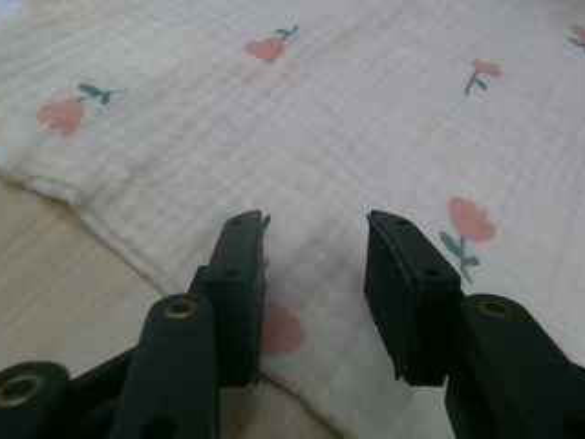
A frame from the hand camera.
Between the cloth seen at [403, 128] and the point at [329, 152], the distance is 1.3 inches.
The photo places the cloth seen at [403, 128] at a depth of 6.0 inches.
The photo places the point at [329, 152] at a depth of 5.5 inches.
From where the picture was taken, the point at [33, 138] is about 4.8 inches away.
The camera sees the point at [368, 352] at a depth of 3.6 inches.
